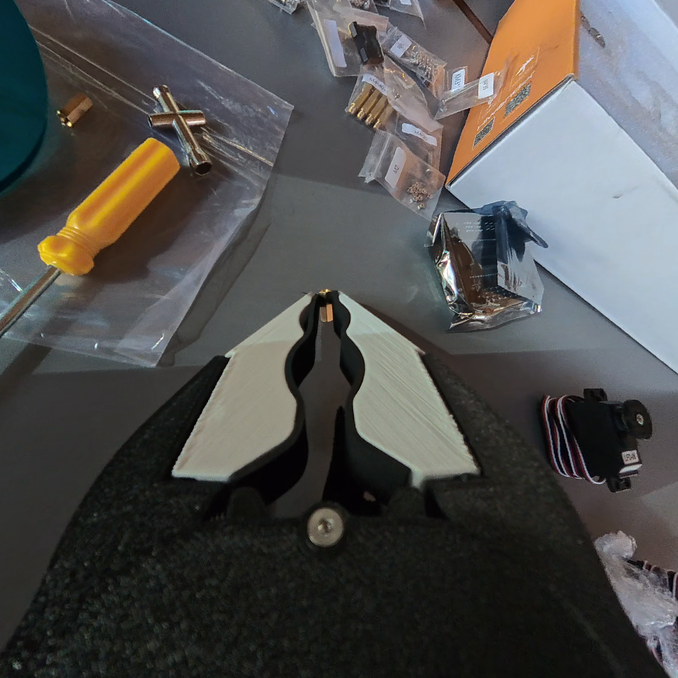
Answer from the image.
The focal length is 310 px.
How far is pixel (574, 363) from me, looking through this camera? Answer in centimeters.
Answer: roughly 24.7 centimeters
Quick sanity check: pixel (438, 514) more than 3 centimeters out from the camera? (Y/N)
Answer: Y
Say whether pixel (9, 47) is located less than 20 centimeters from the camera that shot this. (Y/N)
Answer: Y
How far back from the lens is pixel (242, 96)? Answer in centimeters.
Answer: roughly 17.4 centimeters
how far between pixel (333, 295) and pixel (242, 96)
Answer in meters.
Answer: roughly 0.140 meters
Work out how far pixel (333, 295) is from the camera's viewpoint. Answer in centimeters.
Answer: roughly 13.1 centimeters
